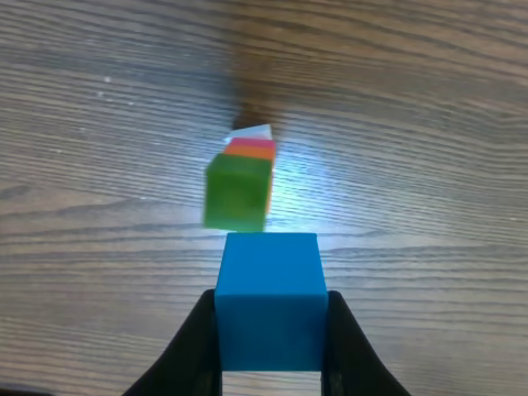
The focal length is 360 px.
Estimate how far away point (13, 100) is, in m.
0.23
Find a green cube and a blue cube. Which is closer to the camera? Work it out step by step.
Green cube: at (239, 175), depth ≈ 15.3 cm
Blue cube: at (270, 289), depth ≈ 8.6 cm
Compare the depths: 8.6 < 15.3
Closer to the camera: blue cube
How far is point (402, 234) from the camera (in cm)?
25.7
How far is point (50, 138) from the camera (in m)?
0.24
